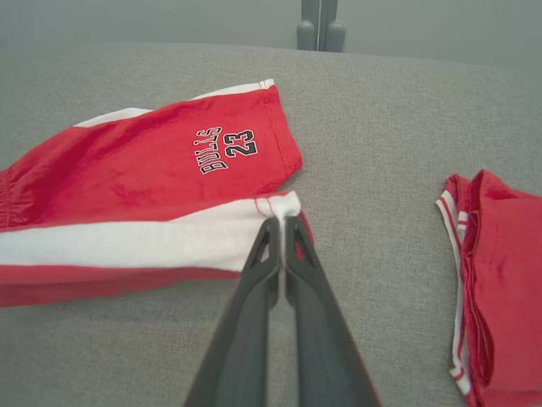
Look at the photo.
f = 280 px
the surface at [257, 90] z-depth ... 31.5 cm.
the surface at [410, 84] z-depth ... 33.7 cm.
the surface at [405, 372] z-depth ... 21.2 cm.
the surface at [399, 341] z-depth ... 21.9 cm.
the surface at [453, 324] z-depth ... 22.0 cm.
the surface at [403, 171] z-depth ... 27.7 cm.
